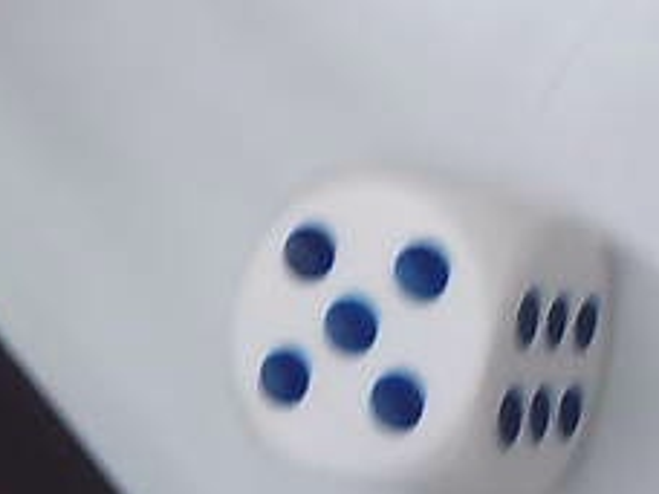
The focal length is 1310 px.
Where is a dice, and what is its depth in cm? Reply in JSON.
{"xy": [423, 319], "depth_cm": 31.0}
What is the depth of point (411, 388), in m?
0.316
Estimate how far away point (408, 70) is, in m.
0.451
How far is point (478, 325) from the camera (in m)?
0.303
